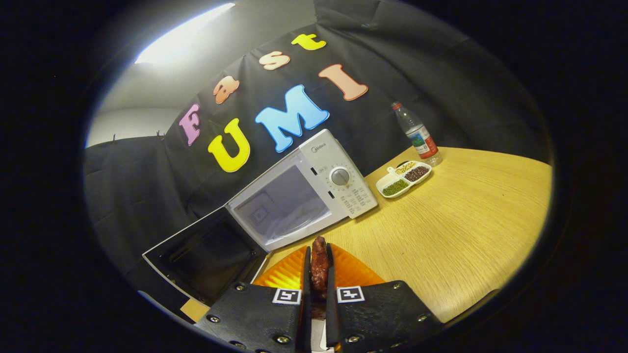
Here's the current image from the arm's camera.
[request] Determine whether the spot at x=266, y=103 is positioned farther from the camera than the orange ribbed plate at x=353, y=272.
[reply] yes
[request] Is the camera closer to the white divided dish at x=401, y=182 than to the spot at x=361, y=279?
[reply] no
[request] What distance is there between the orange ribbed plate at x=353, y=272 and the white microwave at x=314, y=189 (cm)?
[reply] 28.4
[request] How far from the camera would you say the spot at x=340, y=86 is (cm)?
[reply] 70.3
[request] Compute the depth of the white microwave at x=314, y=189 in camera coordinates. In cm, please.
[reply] 36.7
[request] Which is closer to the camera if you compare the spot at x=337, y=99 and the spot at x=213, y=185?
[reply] spot at x=337, y=99
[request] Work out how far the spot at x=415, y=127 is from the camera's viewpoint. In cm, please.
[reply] 34.4
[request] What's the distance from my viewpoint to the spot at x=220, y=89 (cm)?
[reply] 79.4
